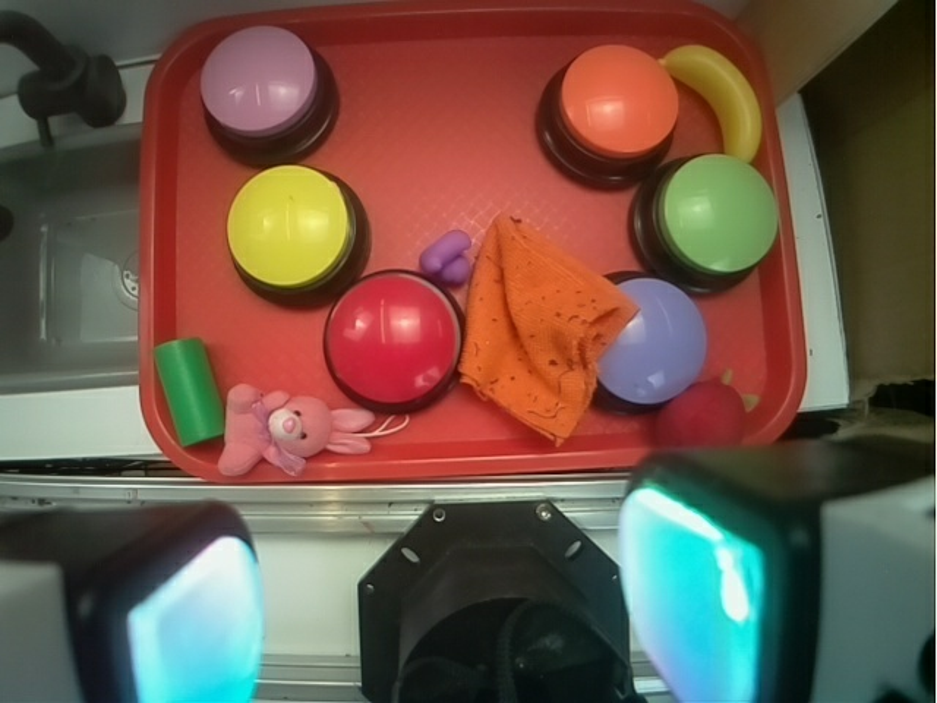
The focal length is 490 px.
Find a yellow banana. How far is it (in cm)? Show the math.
Pixel: (721, 91)
Endpoints: (685, 45), (759, 149)
Span in the image = √((759 - 685)² + (149 - 45)²) = 128 px
Real span ≈ 7.8 cm
Distance = focal length × real span / span in the image = 490 × 7.8 / 128 = 29.9 cm
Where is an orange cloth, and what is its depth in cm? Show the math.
Pixel: (535, 324)
Endpoints: (487, 400), (575, 260)
Span in the image = √((575 - 487)² + (400 - 260)²) = 165 px
Real span ≈ 9.2 cm
Distance = focal length × real span / span in the image = 490 × 9.2 / 165 = 27.3 cm
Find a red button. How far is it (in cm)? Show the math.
Pixel: (393, 339)
Endpoints: (393, 270), (393, 412)
Span in the image = 412 - 270 = 142 px
Real span ≈ 8.1 cm
Distance = focal length × real span / span in the image = 490 × 8.1 / 142 = 28.0 cm
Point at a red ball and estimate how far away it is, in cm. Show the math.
Pixel: (703, 413)
Endpoints: (658, 415), (746, 411)
Span in the image = √((746 - 658)² + (415 - 411)²) = 88 px
Real span ≈ 4.5 cm
Distance = focal length × real span / span in the image = 490 × 4.5 / 88 = 25.1 cm
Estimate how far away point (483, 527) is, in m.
0.272
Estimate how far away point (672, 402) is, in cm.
26.4
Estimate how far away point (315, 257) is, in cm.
27.1
